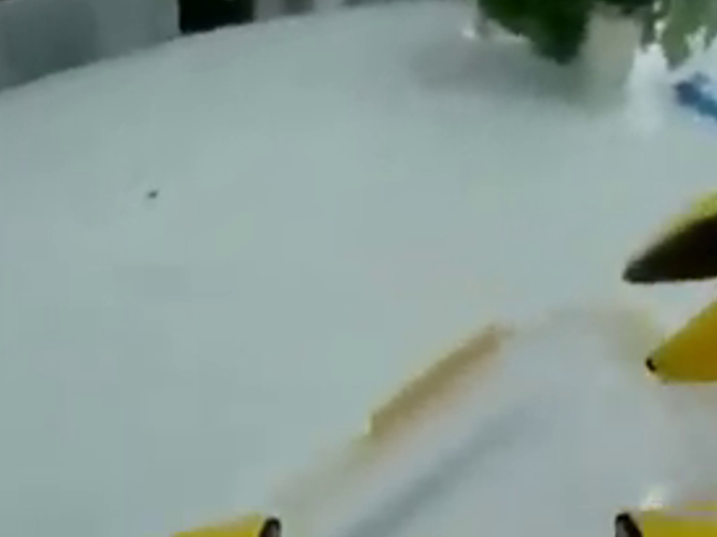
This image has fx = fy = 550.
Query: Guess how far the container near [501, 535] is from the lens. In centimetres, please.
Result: Estimated at 20.9 centimetres.
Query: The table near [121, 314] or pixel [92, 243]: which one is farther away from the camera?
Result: pixel [92, 243]
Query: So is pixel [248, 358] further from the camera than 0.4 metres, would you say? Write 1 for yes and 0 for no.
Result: 0
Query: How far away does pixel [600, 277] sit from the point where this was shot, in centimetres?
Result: I'd estimate 34.7 centimetres.
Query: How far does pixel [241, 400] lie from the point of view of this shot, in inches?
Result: Roughly 10.9 inches.
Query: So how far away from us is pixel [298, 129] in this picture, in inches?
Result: Close to 22.1 inches.
